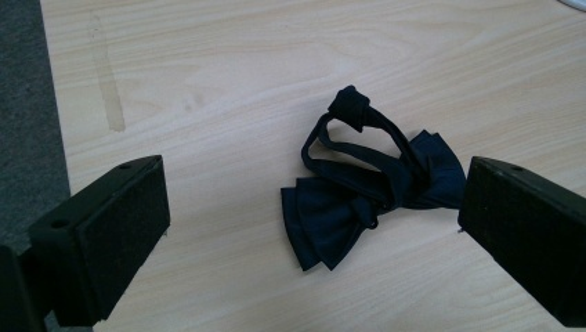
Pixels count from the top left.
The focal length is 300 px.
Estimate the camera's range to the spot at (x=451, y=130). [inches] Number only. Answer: 8.0
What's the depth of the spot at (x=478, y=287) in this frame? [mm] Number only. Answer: 180
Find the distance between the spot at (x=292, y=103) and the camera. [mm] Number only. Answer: 198
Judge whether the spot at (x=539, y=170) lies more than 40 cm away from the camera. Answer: No.
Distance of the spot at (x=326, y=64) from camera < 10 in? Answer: Yes.
